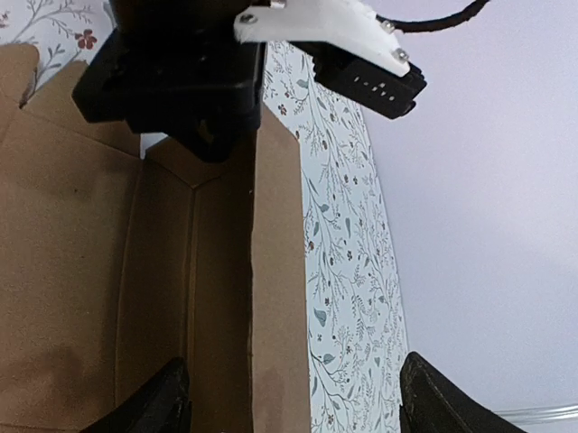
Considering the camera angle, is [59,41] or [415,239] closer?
[59,41]

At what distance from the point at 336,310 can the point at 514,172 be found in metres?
0.446

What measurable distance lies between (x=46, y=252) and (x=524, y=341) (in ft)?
2.648

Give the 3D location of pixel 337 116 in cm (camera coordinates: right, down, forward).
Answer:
(8.2, -17.2, 51.9)

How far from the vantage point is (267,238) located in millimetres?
128

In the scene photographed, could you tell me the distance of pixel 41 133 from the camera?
13.2 cm

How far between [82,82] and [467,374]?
84.3 cm

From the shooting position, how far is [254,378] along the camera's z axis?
3.91 inches

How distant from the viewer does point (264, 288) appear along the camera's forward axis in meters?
0.118

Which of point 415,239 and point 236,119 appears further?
point 415,239

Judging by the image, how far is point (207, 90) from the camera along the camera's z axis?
86 mm

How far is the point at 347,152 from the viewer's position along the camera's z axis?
1.725 ft

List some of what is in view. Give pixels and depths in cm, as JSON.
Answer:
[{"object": "plain brown corrugated cardboard box", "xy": [82, 271], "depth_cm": 14.1}]

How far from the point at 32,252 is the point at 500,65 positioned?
2.384ft

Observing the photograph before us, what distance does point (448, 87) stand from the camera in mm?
535

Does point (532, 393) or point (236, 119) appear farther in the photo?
point (532, 393)

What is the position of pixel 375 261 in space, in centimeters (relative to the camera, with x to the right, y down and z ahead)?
(15.6, 8.5, 55.0)

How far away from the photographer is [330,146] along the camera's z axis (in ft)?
1.539
